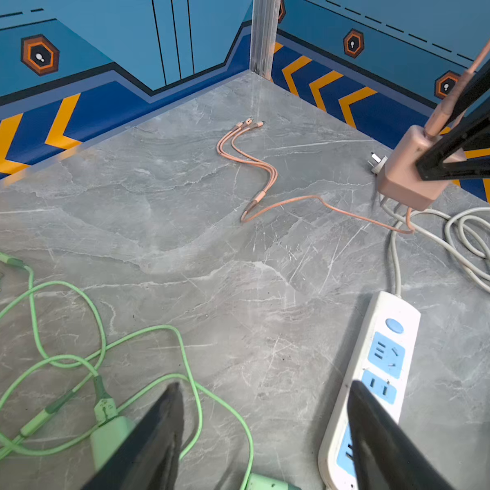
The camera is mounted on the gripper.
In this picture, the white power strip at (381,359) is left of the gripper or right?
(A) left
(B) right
B
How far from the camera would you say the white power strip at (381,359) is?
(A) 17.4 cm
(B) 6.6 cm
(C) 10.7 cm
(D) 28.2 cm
D
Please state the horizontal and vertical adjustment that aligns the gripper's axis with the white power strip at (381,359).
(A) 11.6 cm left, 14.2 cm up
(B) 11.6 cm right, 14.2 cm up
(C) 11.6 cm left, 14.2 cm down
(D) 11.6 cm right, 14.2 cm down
D
